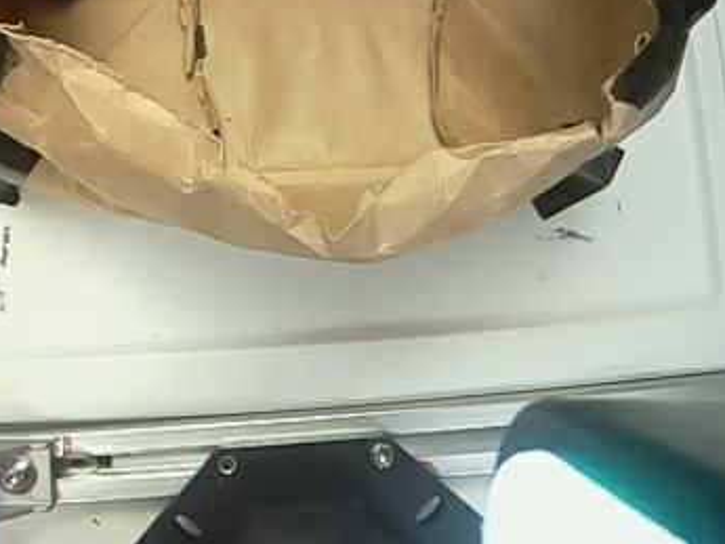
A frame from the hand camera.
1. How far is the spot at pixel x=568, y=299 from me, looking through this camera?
30.6 centimeters
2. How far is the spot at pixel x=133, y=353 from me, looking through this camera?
27.4 centimeters
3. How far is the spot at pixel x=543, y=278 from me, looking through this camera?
30.4 centimeters
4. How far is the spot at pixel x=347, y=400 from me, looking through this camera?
28.8 centimeters
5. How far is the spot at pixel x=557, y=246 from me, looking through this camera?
30.6 centimeters
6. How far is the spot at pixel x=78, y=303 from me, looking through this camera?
27.1 centimeters
